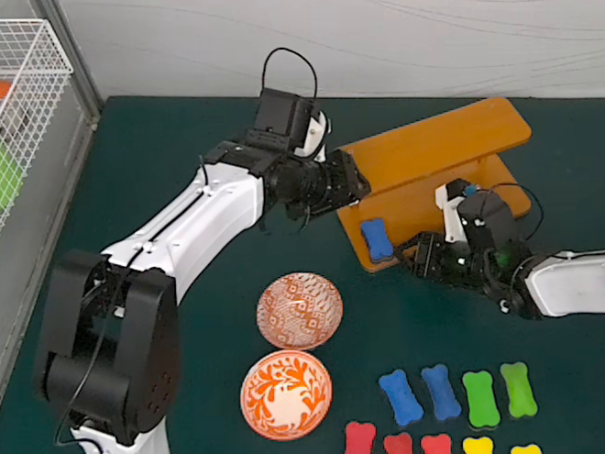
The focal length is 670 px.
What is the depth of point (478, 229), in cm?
82.0
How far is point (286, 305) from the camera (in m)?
0.96
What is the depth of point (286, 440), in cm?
82.7
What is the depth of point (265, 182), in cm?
67.5
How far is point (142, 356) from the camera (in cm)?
49.2
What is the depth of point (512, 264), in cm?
82.4
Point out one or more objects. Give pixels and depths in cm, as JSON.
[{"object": "orange geometric pattern bowl", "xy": [297, 310], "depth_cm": 95.9}, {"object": "orange floral pattern bowl", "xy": [286, 395], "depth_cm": 88.0}]
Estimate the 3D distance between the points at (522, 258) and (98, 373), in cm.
50.5
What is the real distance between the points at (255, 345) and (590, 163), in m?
0.64
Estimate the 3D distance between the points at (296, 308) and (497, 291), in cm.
31.6
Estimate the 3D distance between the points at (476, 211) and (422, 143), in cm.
21.6
